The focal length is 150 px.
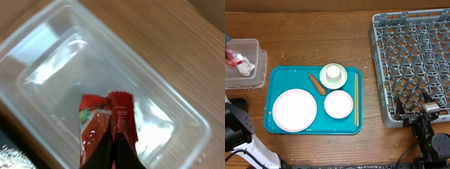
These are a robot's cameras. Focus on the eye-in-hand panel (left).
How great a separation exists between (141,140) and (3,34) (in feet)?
1.28

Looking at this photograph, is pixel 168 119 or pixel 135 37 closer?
pixel 168 119

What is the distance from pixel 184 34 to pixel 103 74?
0.696 ft

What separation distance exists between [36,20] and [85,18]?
92 mm

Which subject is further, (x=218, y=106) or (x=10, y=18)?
(x=10, y=18)

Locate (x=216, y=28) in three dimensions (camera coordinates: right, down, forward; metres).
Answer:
(0.248, -0.132, 0.355)

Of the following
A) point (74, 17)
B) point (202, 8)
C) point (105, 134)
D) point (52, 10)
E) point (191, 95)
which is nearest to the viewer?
point (105, 134)

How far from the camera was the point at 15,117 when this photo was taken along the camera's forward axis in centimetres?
32.0

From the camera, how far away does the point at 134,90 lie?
329mm

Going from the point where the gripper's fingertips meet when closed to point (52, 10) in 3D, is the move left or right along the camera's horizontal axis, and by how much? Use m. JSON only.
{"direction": "left", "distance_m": 0.100}

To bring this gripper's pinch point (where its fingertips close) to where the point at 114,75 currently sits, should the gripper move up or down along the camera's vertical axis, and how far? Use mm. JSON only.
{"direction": "up", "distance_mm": 54}

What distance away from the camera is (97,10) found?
361mm

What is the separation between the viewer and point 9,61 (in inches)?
11.87

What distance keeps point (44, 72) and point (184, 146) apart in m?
0.34

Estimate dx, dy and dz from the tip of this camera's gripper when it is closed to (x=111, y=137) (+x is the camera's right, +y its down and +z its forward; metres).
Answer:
(-0.001, -0.004, -0.009)

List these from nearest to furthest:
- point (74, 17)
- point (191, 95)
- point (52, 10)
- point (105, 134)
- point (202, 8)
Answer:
point (105, 134) < point (52, 10) < point (74, 17) < point (191, 95) < point (202, 8)

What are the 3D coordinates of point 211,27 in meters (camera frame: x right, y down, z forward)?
(0.238, -0.137, 0.357)

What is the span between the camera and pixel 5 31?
0.35 metres

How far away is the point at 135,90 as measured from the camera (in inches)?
12.97

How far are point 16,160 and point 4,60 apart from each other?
0.639 ft

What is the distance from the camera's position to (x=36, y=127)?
12.34 inches

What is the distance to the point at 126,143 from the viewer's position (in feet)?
0.25

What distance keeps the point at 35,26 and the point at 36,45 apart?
4.4cm

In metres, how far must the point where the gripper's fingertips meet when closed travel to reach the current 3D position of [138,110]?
0.23

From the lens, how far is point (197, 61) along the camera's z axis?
0.34 meters

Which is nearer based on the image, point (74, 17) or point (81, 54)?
point (74, 17)

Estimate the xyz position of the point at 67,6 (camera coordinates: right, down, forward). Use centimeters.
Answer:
(-7.9, -13.7, 26.8)
